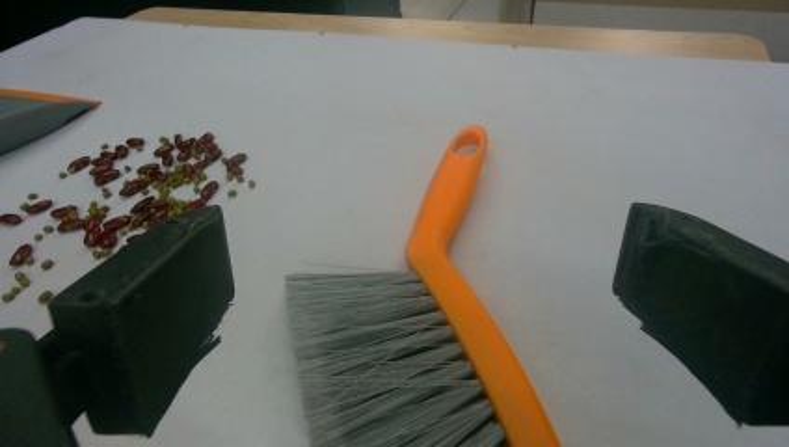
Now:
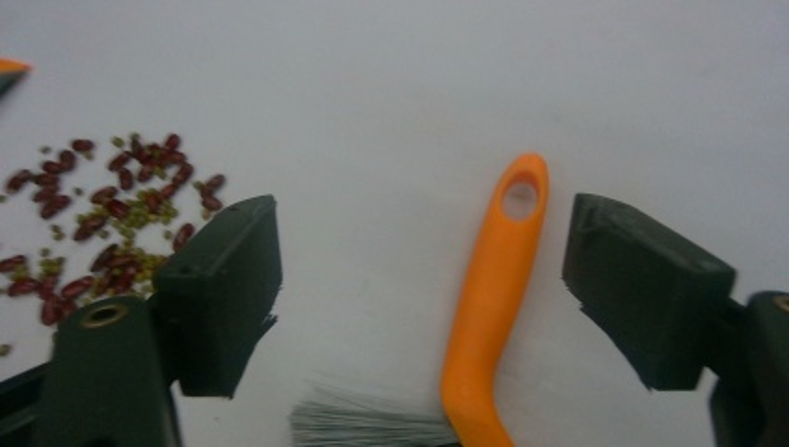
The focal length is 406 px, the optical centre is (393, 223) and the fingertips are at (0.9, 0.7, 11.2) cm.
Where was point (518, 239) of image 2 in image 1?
[465, 162]
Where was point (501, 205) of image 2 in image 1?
[454, 151]
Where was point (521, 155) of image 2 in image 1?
[469, 125]
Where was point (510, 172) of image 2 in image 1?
[461, 133]
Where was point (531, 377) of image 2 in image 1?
[480, 252]
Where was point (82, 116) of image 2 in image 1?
[138, 126]
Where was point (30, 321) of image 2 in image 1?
[73, 247]
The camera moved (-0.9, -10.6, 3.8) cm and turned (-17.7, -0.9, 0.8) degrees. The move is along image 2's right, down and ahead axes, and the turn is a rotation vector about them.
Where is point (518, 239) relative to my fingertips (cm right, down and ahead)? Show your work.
In image 1: (465, 162)
Lens distortion: small
With the camera's turn undone = (465, 162) rotated by (17.7, 0.9, -0.8) degrees = (478, 21)
Parallax in y = 21 - 239 = -218 px
Pixels from centre = 21 - 223 = -202 px
Depth = (focal length × move down - pixels from centre × move ahead) / parallax = (406 × (-10.6) - (-202) × 3.8) / (-218) = (-4303.6 - (-767.6)) / (-218) = -3536 / (-218) = 16.2 cm
Right of the camera = (x - centre x) × depth / focal length = (518 - 393) × 16.2 / 406 = 5.0 cm
Down from the camera = (y - centre y) × depth / focal length = (239 - 223) × 16.2 / 406 = 0.6 cm
Offset = (right, down, depth) - fingertips = (5.0, 0.6, 16.2) - (0.9, 0.7, 11.2) = (4.1, -0.1, 5.0) cm
Would the fingertips close on that exact spot? no
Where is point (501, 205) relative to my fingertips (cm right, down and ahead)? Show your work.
In image 1: (454, 151)
Lens distortion: small
With the camera's turn undone = (454, 151) rotated by (17.7, 0.9, -0.8) degrees = (466, 8)
Parallax in y = 8 - 205 = -197 px
Pixels from centre = 8 - 223 = -215 px
Depth = (focal length × move down - pixels from centre × move ahead) / parallax = (406 × (-10.6) - (-215) × 3.8) / (-197) = (-4303.6 - (-817)) / (-197) = -3486.6 / (-197) = 17.7 cm
Right of the camera = (x - centre x) × depth / focal length = (501 - 393) × 17.7 / 406 = 4.7 cm
Down from the camera = (y - centre y) × depth / focal length = (205 - 223) × 17.7 / 406 = -0.8 cm
Offset = (right, down, depth) - fingertips = (4.7, -0.8, 17.7) - (0.9, 0.7, 11.2) = (3.8, -1.5, 6.5) cm
Would the fingertips close on that exact spot? no
